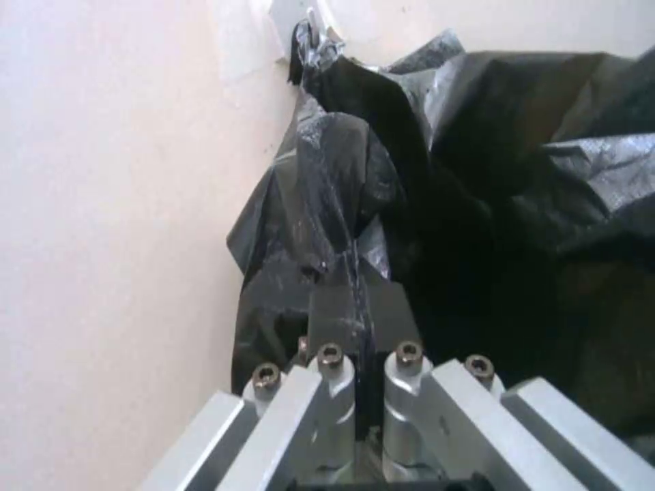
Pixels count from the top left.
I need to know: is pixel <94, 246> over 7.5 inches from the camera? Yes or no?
Yes.
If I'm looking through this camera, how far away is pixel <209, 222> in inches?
That's 11.4 inches.
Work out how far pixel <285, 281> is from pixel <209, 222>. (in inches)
Approximately 6.2 inches.
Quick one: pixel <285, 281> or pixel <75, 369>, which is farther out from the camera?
I'd go with pixel <75, 369>.
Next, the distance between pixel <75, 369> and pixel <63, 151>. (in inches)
Around 5.2 inches.
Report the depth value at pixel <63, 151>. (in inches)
Approximately 10.3 inches.
